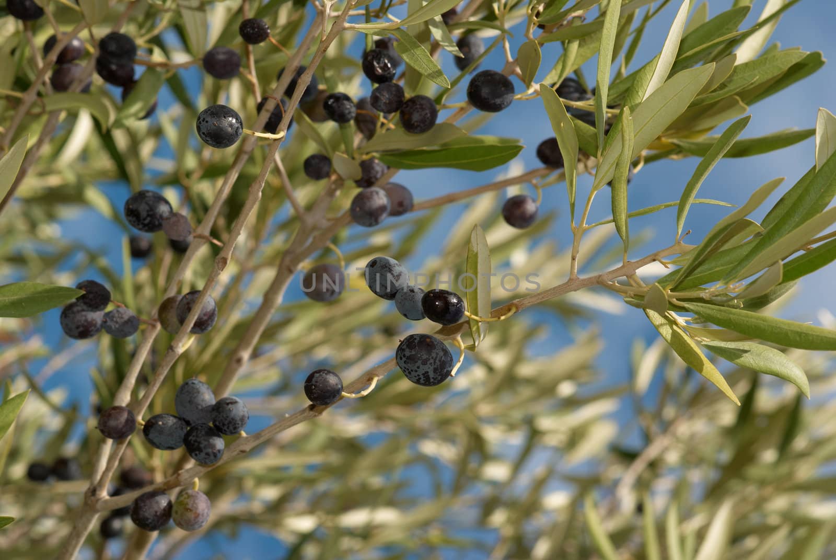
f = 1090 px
### How far does the camera sit from the olive with white speckles seen at 424,360 in inches?
12.0 inches

### Range to the thin branch seen at 380,373 in inches?
11.8 inches

### Say the depth of the narrow lanceolate leaf seen at 660,207. Report lengths in inches.
12.7 inches

### does the cluster of olives seen at 197,422 sit further than 6.1 inches away from the lens
yep

